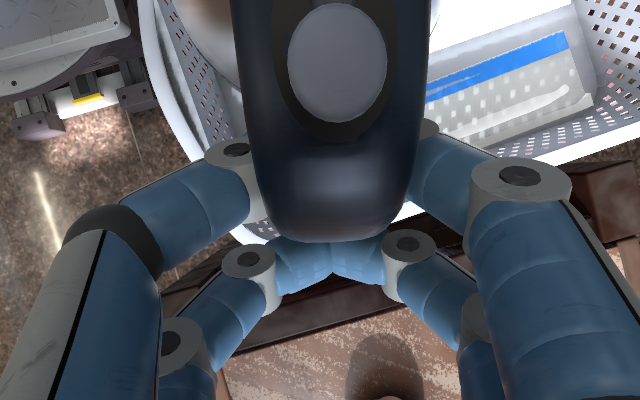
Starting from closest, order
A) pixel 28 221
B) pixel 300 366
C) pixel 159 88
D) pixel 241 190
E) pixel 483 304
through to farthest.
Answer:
pixel 483 304 < pixel 241 190 < pixel 159 88 < pixel 300 366 < pixel 28 221

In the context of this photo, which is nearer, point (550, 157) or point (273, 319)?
point (550, 157)

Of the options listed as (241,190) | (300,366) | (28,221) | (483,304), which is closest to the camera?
(483,304)

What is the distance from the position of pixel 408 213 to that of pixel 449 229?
511 mm

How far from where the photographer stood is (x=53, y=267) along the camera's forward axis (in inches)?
2.74

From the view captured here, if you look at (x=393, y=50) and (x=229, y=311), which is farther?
(x=229, y=311)

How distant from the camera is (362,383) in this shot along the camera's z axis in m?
0.462

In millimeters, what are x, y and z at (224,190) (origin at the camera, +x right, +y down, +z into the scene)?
(-21, -2, 93)

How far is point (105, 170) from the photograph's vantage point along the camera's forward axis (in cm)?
91.0

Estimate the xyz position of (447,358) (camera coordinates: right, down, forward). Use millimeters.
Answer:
(138, 172, 462)

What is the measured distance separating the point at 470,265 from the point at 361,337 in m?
0.141

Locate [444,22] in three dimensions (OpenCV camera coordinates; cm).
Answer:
(10.4, -14.8, 35.5)

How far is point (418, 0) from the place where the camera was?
0.078 meters

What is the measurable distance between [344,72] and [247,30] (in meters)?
0.022

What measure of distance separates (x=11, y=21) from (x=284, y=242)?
71.1cm

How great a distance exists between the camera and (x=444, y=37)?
35.7 centimetres

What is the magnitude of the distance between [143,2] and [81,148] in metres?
0.727

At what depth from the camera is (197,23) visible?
187 mm

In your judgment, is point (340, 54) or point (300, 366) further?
point (300, 366)

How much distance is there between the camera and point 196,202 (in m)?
0.088

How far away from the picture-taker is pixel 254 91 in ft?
0.263

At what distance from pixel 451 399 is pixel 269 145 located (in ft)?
1.540

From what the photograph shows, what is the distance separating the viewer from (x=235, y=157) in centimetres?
9.9
